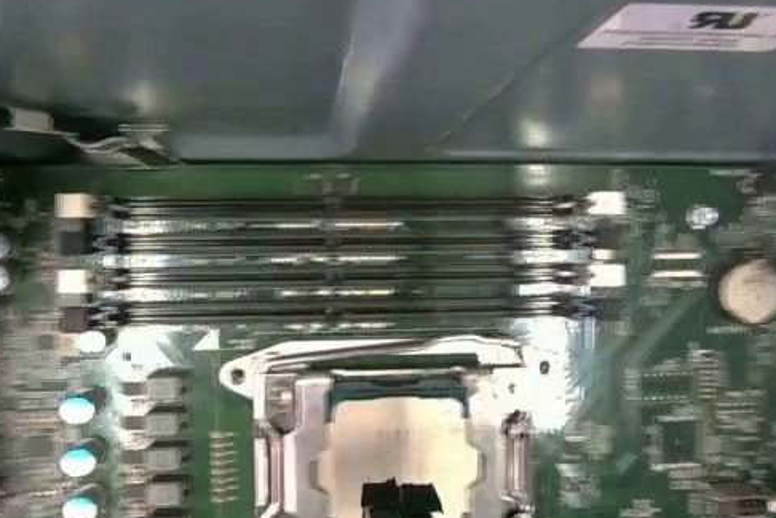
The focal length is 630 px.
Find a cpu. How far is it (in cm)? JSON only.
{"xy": [401, 434], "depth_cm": 18.9}
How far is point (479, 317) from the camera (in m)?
0.198
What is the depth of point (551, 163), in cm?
19.8
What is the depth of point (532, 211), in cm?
19.7
